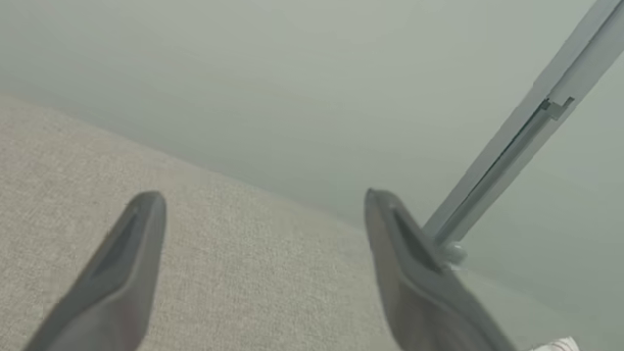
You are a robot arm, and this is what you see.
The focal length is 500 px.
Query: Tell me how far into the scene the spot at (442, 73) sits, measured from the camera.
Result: 0.648 m
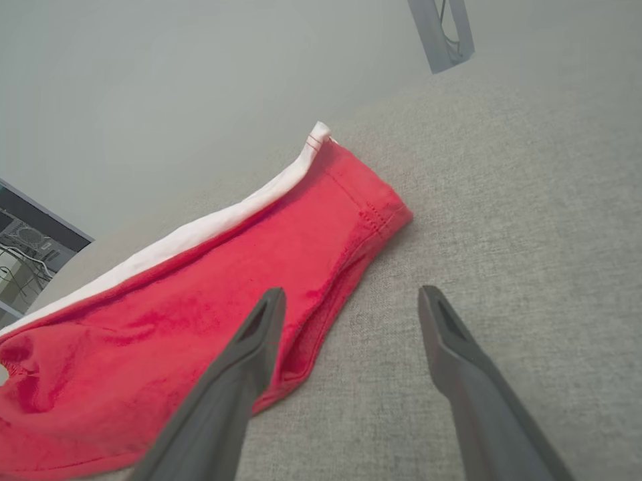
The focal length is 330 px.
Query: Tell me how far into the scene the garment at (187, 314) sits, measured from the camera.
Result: 0.194 m
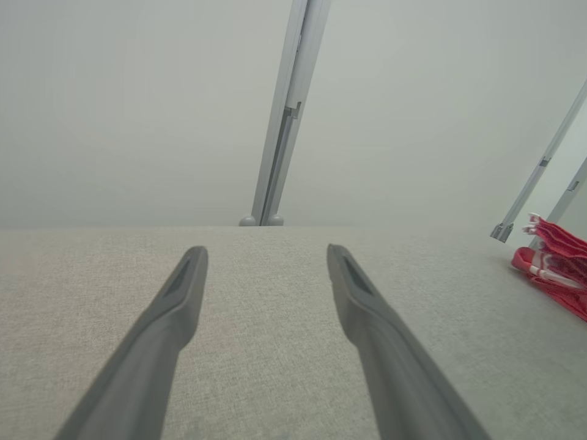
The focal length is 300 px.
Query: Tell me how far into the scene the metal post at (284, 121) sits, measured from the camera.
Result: 0.646 m
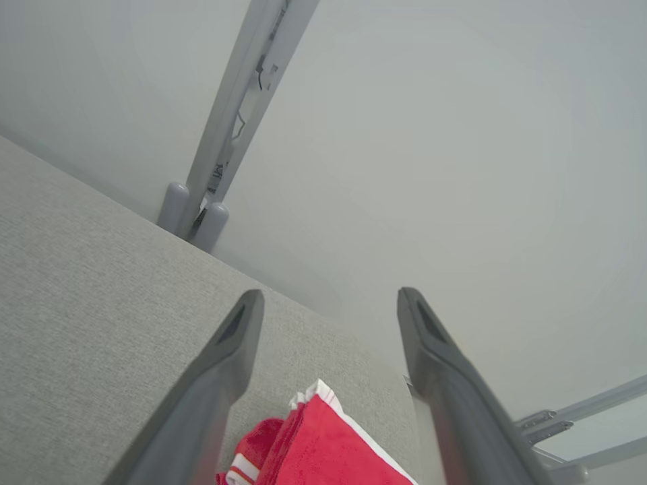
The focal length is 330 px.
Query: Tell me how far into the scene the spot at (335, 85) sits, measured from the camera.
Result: 0.459 m
